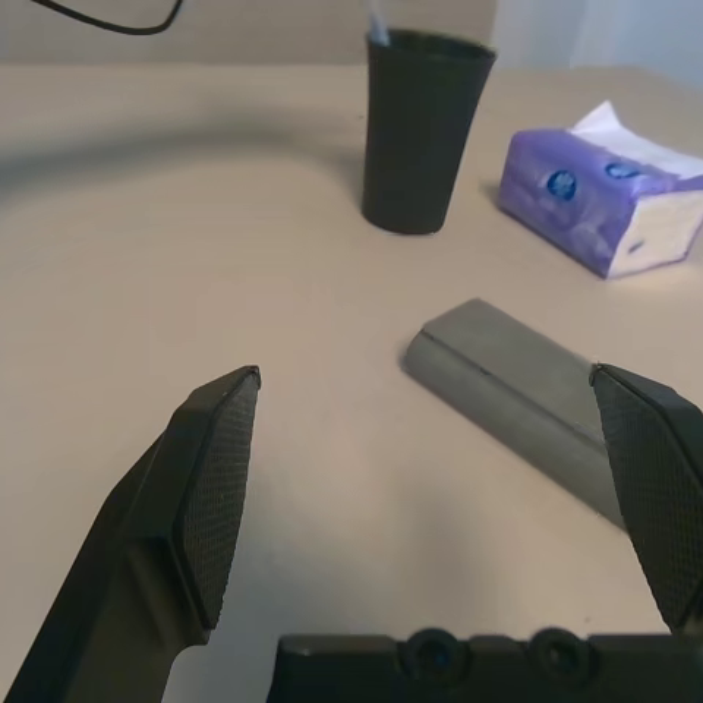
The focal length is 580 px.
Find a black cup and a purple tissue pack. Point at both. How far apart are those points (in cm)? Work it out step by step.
Black cup: pixel (426, 76), depth: about 32.8 cm
Purple tissue pack: pixel (623, 201), depth: about 35.4 cm
Gap in the image plane: about 13.9 cm
Depth gap = 35.4 - 32.8 = 2.6 cm
Straight-line distance = sqrt(gap in the image plane^2 + depth gap^2) = sqrt(13.9^2 + 2.6^2) = 14.1 cm
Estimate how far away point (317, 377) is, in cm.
27.8
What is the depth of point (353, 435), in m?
0.252
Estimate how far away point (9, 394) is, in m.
0.244
